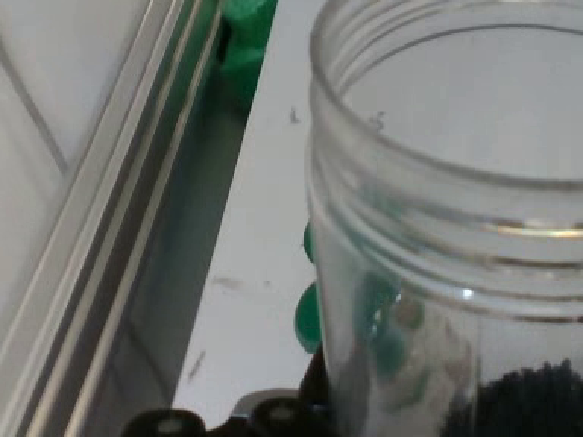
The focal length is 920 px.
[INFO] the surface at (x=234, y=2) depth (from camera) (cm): 88.0
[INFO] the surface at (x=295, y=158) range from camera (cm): 57.8
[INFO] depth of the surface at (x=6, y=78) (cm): 73.8
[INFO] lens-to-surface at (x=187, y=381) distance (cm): 50.0
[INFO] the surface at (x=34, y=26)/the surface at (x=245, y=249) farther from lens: surface at (x=34, y=26)
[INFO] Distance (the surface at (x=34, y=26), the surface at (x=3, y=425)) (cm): 35.4
